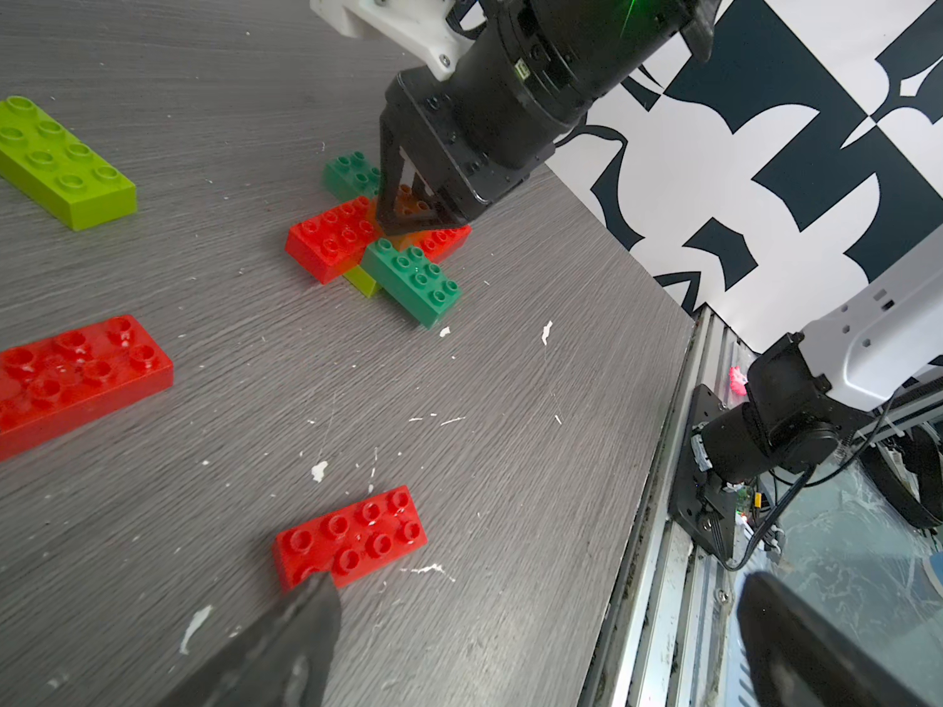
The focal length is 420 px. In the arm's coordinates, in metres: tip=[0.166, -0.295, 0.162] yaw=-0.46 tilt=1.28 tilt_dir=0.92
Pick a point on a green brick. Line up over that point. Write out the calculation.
Green brick: pixel (409, 277)
Where the gripper would land: (347, 689)
Gap right in the picture ≈ -0.033 m (measured parallel to the ground, though from here the point appears right of the landing spot)
Gap up in the picture ≈ 0.213 m
Picture right, in the arm's axes = (cos(yaw), sin(yaw)) = (cos(-0.46), sin(-0.46)) = (0.896, -0.444)
Picture up, in the arm's axes = (-sin(yaw), cos(yaw)) = (0.444, 0.896)
Move = gap right × picture right + gap up × picture up = -0.033 × (0.896, -0.444) + 0.213 × (0.444, 0.896) = (0.065, 0.205) m
Goal = tip + move = (0.166, -0.295) + (0.065, 0.205) = (0.231, -0.090) m
Distance to move = √(0.065² + 0.205²) = 0.215 m
Already lined up (within 0.02 m)? 0.215 ≥ 0.02, so no
